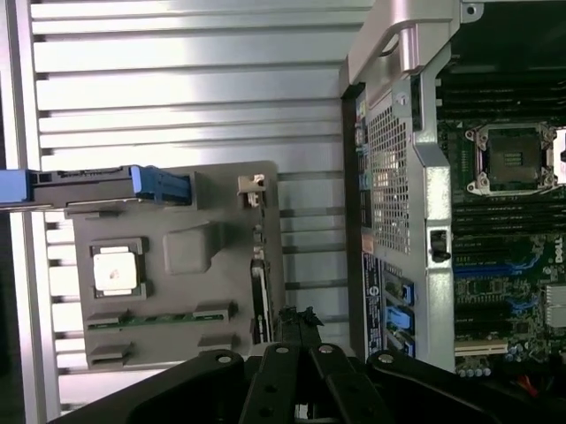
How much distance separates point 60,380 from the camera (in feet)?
1.242

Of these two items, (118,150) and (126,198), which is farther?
(118,150)

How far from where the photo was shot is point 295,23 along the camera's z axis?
1.221 feet

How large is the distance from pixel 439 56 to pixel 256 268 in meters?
0.210

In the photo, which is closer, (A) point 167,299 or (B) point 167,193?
(B) point 167,193

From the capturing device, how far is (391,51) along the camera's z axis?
0.888 feet

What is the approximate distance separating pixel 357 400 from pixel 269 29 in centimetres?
38.3

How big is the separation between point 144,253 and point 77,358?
0.466 ft

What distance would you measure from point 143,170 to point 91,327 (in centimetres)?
22.0

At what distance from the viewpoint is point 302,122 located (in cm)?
37.7

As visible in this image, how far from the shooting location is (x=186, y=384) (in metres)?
0.087

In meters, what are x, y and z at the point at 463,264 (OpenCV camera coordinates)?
(0.192, 0.051, 0.366)

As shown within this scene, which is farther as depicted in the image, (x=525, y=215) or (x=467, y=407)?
(x=525, y=215)

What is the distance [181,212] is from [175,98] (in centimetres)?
12.3

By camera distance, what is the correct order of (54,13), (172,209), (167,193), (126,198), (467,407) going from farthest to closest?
(54,13) > (172,209) > (167,193) > (126,198) > (467,407)

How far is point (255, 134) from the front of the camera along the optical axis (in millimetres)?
377

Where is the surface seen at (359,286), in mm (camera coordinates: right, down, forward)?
(82, 75, 368)

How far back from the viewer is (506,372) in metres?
0.358

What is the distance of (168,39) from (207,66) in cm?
5.1

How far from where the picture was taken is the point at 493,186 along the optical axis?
14.35 inches

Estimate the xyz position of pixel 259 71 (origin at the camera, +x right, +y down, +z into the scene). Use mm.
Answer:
(-24, -156, 374)

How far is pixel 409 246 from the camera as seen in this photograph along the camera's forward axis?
0.786 ft

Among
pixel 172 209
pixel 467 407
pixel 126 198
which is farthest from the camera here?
pixel 172 209
